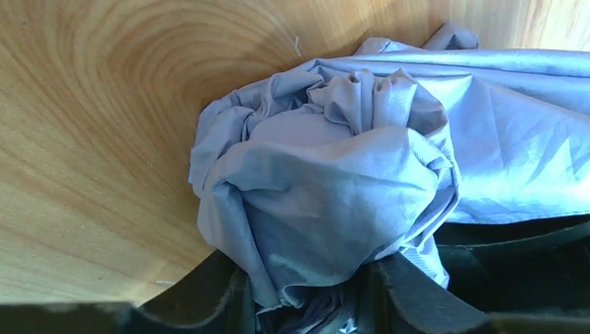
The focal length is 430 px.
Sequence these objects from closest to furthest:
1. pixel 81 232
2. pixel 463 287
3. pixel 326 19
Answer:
pixel 81 232 → pixel 326 19 → pixel 463 287

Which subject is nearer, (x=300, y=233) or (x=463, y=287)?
(x=300, y=233)

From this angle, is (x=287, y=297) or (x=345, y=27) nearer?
(x=287, y=297)

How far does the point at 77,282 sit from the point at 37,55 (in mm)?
63

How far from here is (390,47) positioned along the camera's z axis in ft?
0.469

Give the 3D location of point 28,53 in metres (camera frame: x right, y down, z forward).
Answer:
(-0.046, -0.020, 0.076)

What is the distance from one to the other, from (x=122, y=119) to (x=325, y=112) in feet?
0.157

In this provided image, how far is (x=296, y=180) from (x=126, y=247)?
5.5cm

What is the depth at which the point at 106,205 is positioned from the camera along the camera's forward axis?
10.6 cm

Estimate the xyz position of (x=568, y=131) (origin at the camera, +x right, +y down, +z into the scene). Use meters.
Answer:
(0.089, -0.011, 0.134)

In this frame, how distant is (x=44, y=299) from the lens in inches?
4.29

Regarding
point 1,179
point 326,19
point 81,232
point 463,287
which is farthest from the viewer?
point 463,287

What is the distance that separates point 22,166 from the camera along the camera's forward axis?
8.6cm

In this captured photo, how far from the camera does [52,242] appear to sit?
0.101 meters

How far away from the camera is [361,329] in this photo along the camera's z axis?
9.7cm

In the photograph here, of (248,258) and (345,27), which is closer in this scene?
(248,258)

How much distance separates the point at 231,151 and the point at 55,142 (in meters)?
0.036

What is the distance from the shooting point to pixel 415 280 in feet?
0.292

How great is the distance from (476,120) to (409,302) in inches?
3.44

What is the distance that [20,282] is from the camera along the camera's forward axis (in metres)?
0.101

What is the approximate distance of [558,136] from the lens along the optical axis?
135 millimetres

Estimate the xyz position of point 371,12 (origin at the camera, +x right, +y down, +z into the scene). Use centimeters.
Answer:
(2.5, -5.1, 14.0)

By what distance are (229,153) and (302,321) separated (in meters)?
0.051
